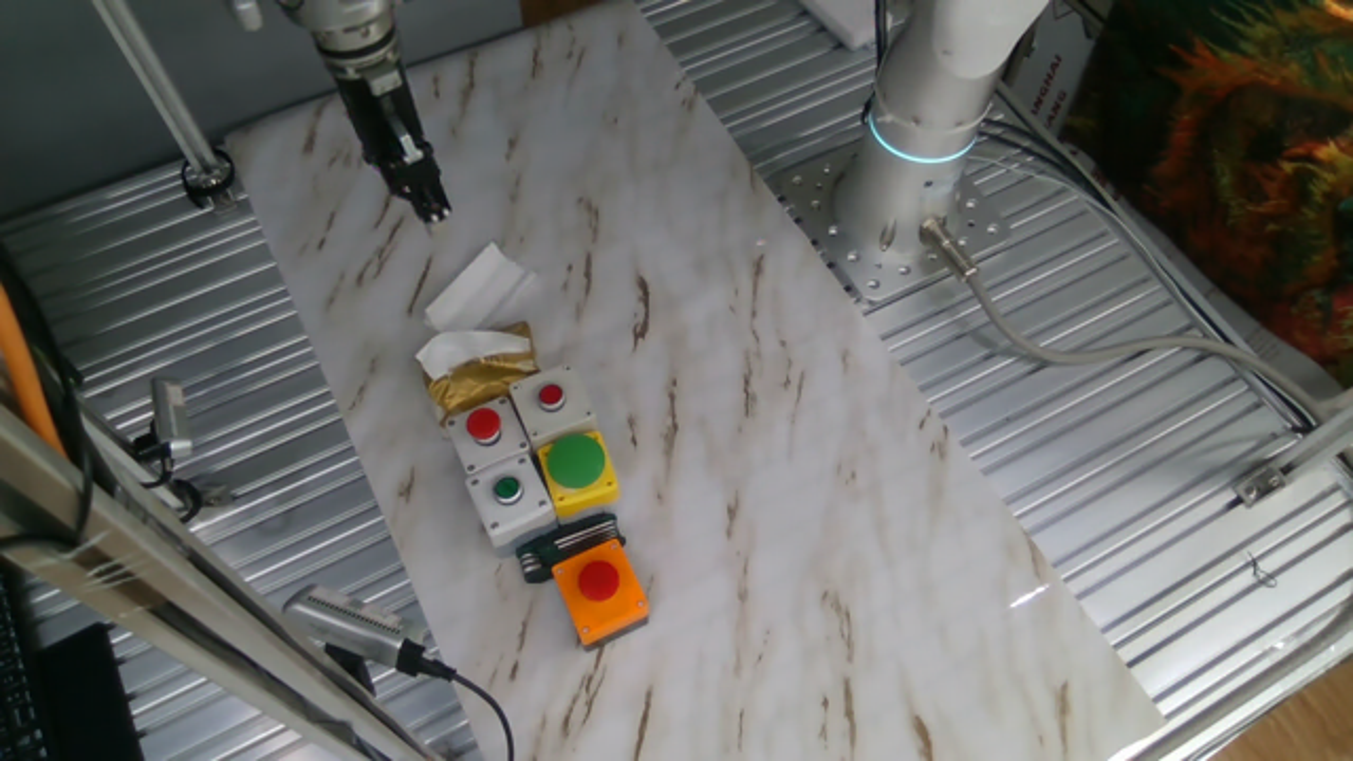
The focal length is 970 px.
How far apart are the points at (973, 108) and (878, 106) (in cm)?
10.3
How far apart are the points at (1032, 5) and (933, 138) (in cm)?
17.8
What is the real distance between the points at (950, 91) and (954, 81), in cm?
1.5
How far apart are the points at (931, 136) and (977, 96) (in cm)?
6.4
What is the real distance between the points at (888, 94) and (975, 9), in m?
0.162
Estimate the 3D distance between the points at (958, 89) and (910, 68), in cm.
5.4
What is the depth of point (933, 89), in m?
1.001
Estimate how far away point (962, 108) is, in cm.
102.4
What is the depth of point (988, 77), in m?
0.997
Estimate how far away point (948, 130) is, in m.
1.048
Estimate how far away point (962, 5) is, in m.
0.891
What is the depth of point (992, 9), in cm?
90.3
